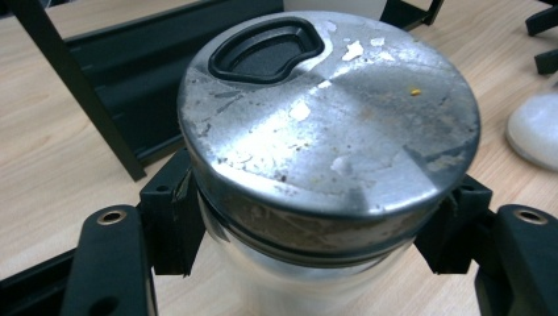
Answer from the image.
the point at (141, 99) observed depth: 24.5cm
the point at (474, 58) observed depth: 31.9cm
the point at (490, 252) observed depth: 6.9cm
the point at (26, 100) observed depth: 24.4cm
